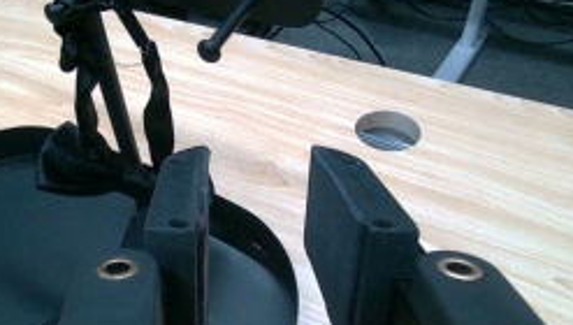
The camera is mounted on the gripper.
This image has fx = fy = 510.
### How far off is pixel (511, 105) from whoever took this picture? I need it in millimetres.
435 millimetres

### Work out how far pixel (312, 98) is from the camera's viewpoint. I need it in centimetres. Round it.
44 centimetres

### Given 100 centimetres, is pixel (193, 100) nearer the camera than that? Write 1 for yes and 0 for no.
1

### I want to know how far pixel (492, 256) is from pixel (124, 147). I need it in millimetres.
235 millimetres

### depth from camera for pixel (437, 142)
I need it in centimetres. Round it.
40 centimetres

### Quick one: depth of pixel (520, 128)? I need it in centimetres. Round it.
41 centimetres

